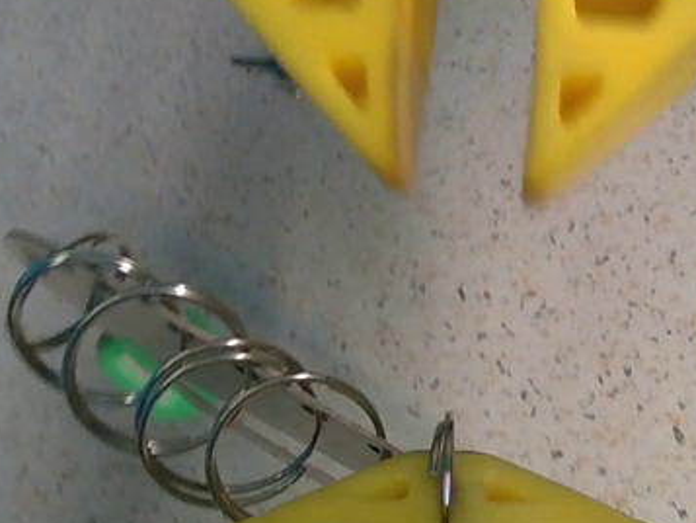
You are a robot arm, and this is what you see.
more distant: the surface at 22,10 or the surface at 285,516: surface at 22,10
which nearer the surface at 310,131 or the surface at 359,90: surface at 359,90
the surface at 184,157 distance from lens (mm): 336
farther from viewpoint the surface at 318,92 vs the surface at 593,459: surface at 593,459
